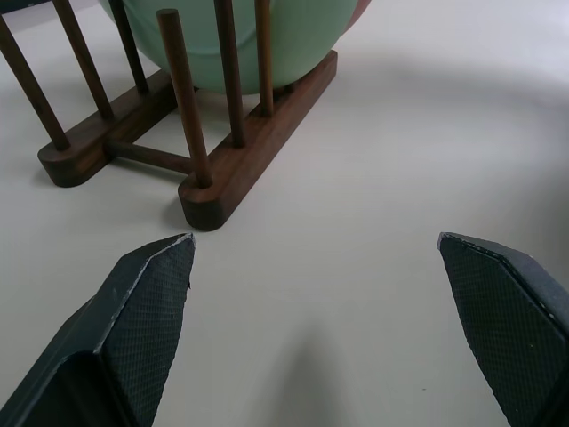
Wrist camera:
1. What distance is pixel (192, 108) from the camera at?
~16cm
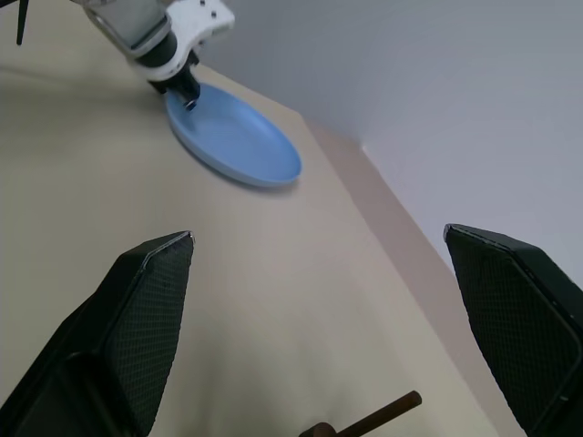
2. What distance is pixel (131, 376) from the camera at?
~6cm
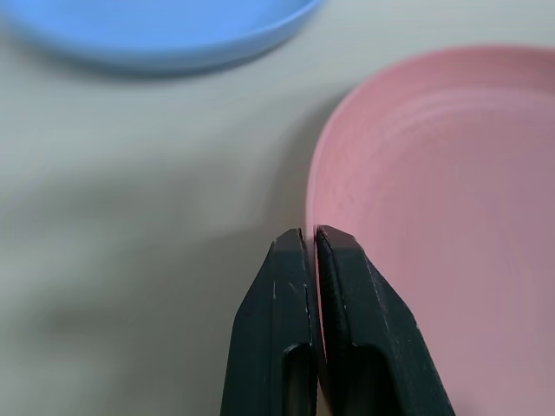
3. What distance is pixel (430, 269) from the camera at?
~12cm
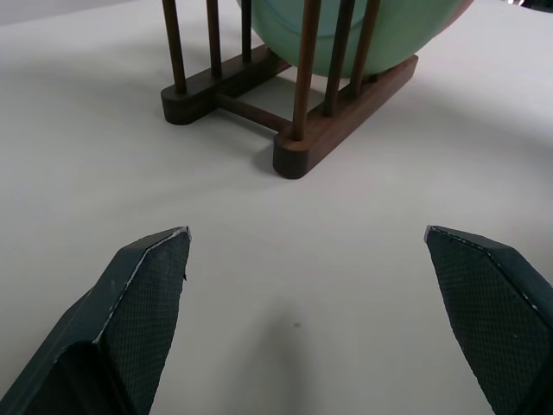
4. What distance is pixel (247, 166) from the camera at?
~21cm
